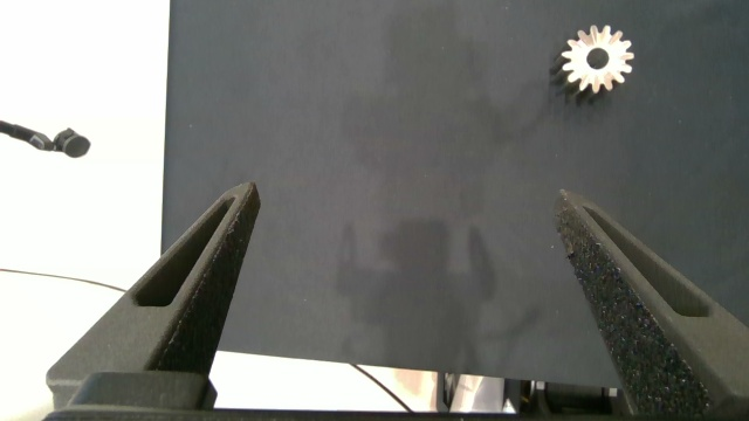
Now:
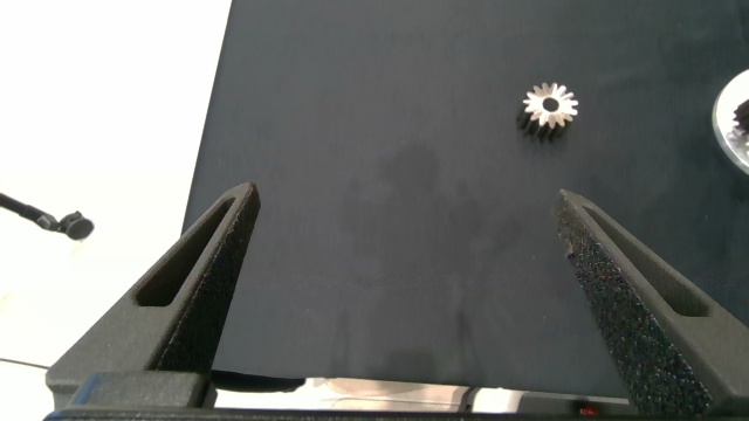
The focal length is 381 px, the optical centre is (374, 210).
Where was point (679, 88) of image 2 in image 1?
out of view
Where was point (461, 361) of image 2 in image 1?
[465, 354]
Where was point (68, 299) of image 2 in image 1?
[60, 283]
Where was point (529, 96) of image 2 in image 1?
[571, 46]
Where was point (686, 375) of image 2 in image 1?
on the gripper
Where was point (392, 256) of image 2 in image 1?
[394, 243]
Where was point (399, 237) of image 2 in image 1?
[402, 222]
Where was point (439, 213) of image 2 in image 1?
[448, 194]
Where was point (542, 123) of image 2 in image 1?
[583, 86]
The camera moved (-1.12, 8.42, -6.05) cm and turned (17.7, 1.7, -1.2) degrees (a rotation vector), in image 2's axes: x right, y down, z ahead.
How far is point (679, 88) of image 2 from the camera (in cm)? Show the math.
Same point in image 1: out of view, so can't triangulate
Estimated depth ≈ 39.5 cm
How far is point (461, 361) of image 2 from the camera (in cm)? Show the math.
Same point in image 1: (465, 354)
Lens distortion: small
With the camera's turn undone = (465, 354) rotated by (-17.7, -1.7, 1.2) degrees = (464, 512)
Parallax in y = 512 - 361 = 151 px
Pixels from centre = 512 - 210 = 302 px
Depth = (focal length · move down - pixels from centre · move ahead) / parallax = (381 · 8.42 - 302 · (-6.05)) / 151 = (3208.02 - (-1827.1)) / 151 = 5035.12 / 151 = 33.3 cm
